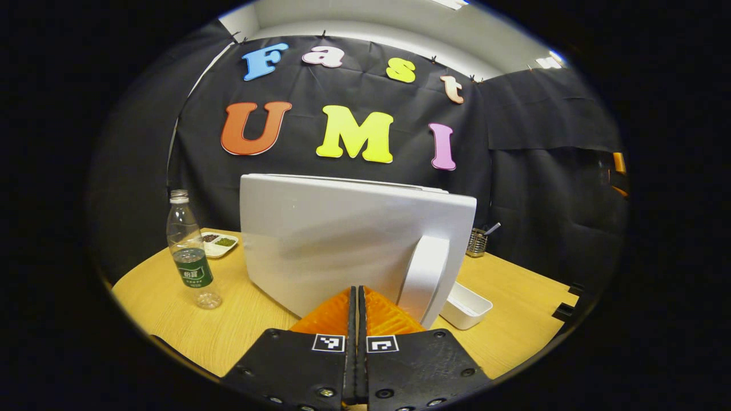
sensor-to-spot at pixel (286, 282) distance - 20.2 cm
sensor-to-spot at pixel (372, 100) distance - 72.4 cm
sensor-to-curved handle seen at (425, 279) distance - 10.6 cm
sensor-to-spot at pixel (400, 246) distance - 13.5 cm
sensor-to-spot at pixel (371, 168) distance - 75.2 cm
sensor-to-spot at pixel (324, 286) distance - 17.0 cm
